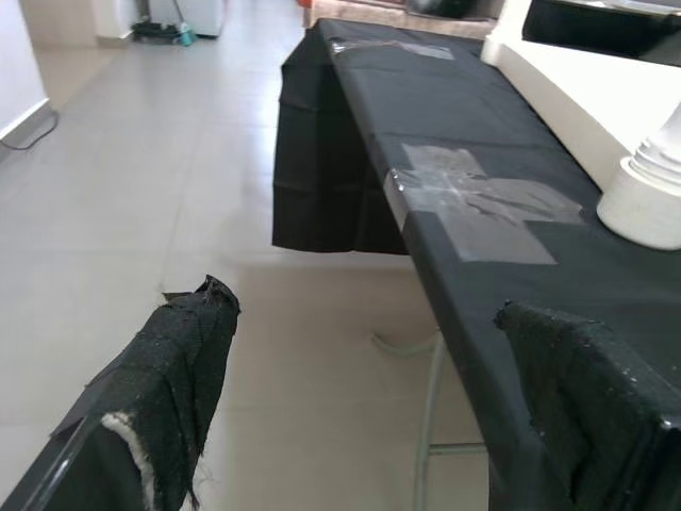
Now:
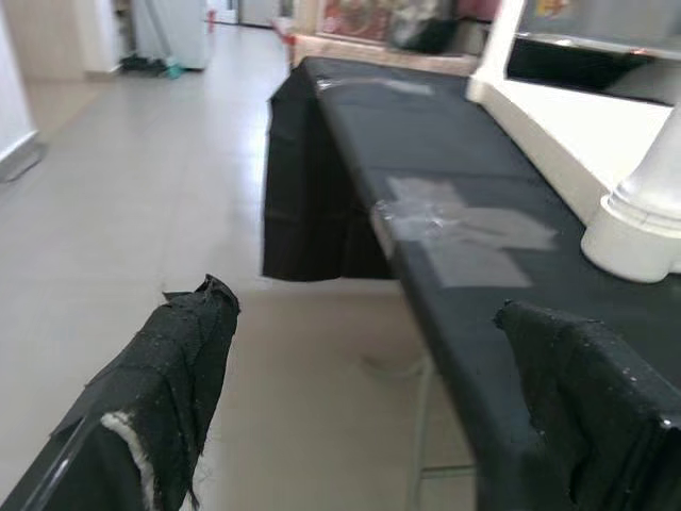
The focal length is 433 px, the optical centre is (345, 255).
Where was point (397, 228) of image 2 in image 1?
[412, 198]
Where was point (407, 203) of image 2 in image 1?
[422, 172]
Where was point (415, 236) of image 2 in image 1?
[431, 207]
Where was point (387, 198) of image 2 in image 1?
[402, 167]
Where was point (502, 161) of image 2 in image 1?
[527, 129]
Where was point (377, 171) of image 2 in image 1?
[390, 138]
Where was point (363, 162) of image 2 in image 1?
[377, 128]
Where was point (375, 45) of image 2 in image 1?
[394, 8]
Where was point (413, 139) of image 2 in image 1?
[431, 106]
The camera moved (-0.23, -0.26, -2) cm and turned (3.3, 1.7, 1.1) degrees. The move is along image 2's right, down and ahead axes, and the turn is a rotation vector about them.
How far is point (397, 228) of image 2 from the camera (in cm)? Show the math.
Match in image 1: (412, 198)
Lens distortion: small
With the camera's turn undone = (412, 198) rotated by (-3.3, -1.7, -1.1) degrees = (398, 222)
Disparity in y = 222 − 228 = -6 px, too small to triangulate
Depth by eye ≈ 32.2 cm
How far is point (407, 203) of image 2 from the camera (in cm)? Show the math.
Match in image 1: (422, 172)
Lens distortion: small
With the camera's turn undone = (422, 172) rotated by (-3.3, -1.7, -1.1) degrees = (407, 197)
Disparity in y = 197 − 203 = -6 px, too small to triangulate
Depth by eye ≈ 35.9 cm
